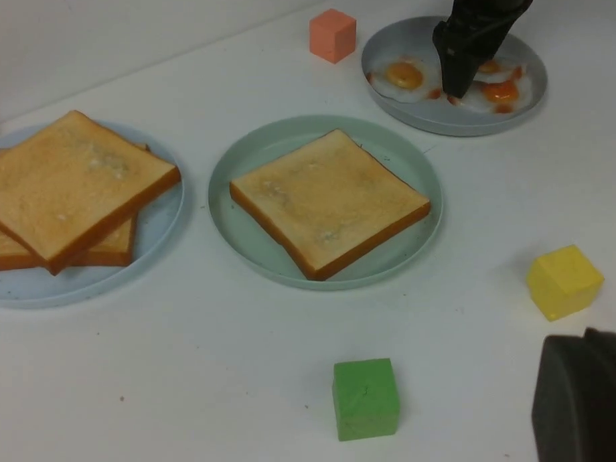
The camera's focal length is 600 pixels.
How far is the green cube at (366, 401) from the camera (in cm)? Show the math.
Real size ~ 4.4 cm
Opposite edges: (362, 361), (371, 437)
Size in pixels = sqrt((371 - 362)**2 + (437 - 361)**2) = 77 px
Distance = focal length * real size / size in pixels = 600 * 4.4 / 77 = 34.3 cm
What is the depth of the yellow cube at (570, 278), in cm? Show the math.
Real size ~ 4.7 cm
Opposite edges: (530, 296), (594, 268)
Size in pixels = sqrt((594 - 530)**2 + (296 - 268)**2) = 70 px
Distance = focal length * real size / size in pixels = 600 * 4.7 / 70 = 40.3 cm
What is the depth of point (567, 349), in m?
0.11
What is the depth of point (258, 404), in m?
0.37
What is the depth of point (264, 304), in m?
0.42
